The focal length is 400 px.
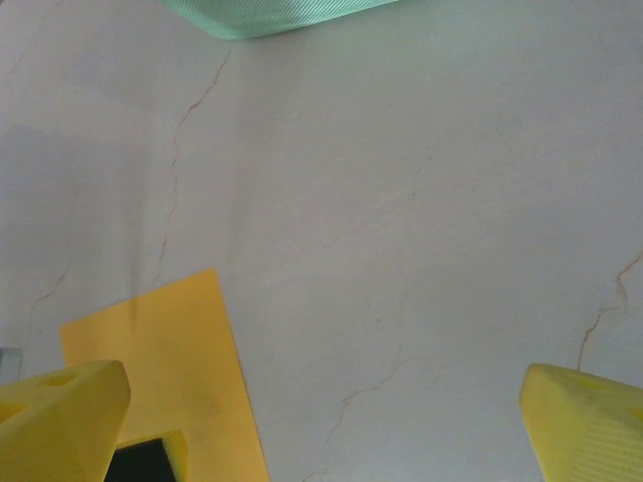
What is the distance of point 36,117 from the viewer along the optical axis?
36.0cm

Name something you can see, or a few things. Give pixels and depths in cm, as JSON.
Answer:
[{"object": "sheet", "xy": [161, 351], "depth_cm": 28.4}]

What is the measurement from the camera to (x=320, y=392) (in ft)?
0.730

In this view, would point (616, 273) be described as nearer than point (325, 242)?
Yes

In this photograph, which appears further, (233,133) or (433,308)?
(233,133)

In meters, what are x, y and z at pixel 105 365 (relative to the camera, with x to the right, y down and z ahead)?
(-0.048, 0.028, 0.088)

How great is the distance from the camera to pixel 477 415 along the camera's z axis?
183 mm

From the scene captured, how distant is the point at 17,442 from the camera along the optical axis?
63 mm

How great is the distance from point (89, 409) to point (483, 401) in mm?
165

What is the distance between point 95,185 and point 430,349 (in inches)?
11.23

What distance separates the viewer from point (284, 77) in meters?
0.231

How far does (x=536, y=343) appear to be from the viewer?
0.172 meters

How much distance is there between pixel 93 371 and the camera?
0.084 metres

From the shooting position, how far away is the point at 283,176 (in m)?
0.232

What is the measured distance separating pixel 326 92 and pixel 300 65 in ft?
0.081

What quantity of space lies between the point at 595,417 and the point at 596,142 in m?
0.132

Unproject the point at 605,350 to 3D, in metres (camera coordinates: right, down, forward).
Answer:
(0.117, 0.045, 0.160)

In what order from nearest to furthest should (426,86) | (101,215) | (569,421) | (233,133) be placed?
(569,421), (426,86), (233,133), (101,215)
